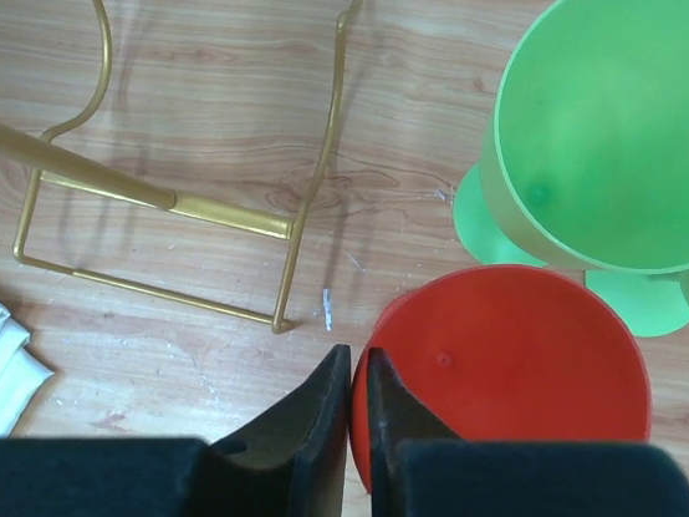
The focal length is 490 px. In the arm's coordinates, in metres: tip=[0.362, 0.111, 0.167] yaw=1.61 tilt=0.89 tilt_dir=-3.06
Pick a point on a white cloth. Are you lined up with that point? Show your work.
White cloth: at (14, 374)
Where the gripper would land if it went straight down: (380, 332)
Gap right in the image ≈ -0.230 m
Gap up in the image ≈ -0.028 m
Image right, in the arm's axes = (cos(yaw), sin(yaw)) = (cos(1.61), sin(1.61)) = (-0.039, 0.999)
Image up, in the arm's axes = (-sin(yaw), cos(yaw)) = (-0.999, -0.039)
Move = gap right × image right + gap up × image up = -0.230 × (-0.039, 0.999) + (-0.028) × (-0.999, -0.039) = (0.037, -0.229) m
Target = tip + move = (0.362, 0.111) + (0.037, -0.229) = (0.399, -0.118) m
Distance to move = √(0.037² + (-0.229)²) = 0.232 m
Lined up (within 0.02 m)? 0.232 ≥ 0.02, so no
